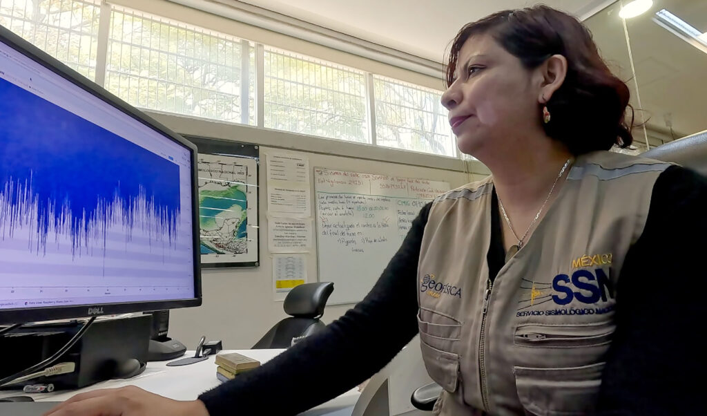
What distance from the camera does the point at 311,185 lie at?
2715 millimetres

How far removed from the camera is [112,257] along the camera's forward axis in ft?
1.99

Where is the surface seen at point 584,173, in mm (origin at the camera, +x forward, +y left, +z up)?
(611, -374, 55)

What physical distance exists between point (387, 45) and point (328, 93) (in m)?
0.65

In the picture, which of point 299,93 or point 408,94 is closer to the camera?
point 299,93

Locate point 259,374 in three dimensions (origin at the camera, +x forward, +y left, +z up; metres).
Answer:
(0.57, 0.14, -0.25)

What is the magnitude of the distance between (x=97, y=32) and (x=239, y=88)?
2.82 feet

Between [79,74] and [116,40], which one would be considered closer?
[79,74]

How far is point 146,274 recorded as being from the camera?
26.9 inches

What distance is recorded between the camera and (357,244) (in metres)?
2.83

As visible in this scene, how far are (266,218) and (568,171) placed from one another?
210 centimetres

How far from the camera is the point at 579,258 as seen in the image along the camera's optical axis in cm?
52

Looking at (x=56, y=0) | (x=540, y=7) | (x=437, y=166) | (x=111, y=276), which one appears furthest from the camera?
(x=437, y=166)

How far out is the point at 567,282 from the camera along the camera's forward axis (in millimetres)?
520

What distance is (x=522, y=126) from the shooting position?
698 millimetres

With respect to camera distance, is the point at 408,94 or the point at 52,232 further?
the point at 408,94

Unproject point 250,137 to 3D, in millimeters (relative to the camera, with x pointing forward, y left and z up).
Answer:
(2551, 692, 478)

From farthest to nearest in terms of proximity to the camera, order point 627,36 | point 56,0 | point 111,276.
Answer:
point 627,36 → point 56,0 → point 111,276

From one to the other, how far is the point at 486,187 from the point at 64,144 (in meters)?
0.71

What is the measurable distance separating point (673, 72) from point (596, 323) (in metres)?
2.96

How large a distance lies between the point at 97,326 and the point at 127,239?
207 millimetres

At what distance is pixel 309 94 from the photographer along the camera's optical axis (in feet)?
9.67

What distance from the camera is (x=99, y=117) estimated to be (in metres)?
0.60
